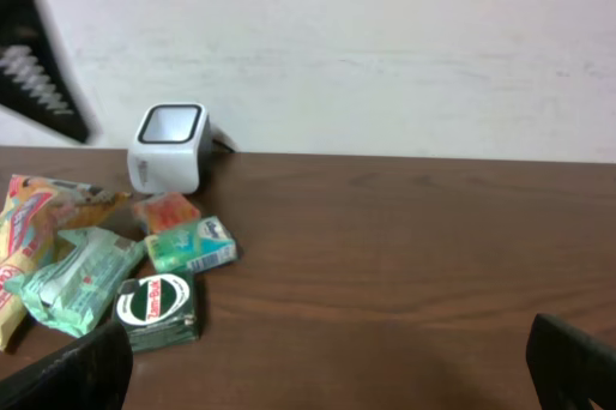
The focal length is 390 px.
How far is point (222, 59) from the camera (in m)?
0.549
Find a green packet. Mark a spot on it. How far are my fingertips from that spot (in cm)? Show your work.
Where the fingertips would meet: pixel (321, 356), depth ≈ 9.5 cm
Green packet: pixel (66, 293), depth ≈ 30.1 cm
Ahead = object depth - fingertip depth = 30.1 - 9.5 = 20.6 cm
Right of the fingertips ≈ -19.9 cm
Down from the fingertips ≈ 2.7 cm
Distance = sqrt(ahead^2 + right^2 + down^2) = sqrt(20.6^2 + (-19.9)^2 + 2.7^2) = 28.8 cm
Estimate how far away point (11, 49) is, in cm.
19.2
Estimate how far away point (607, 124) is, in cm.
55.3
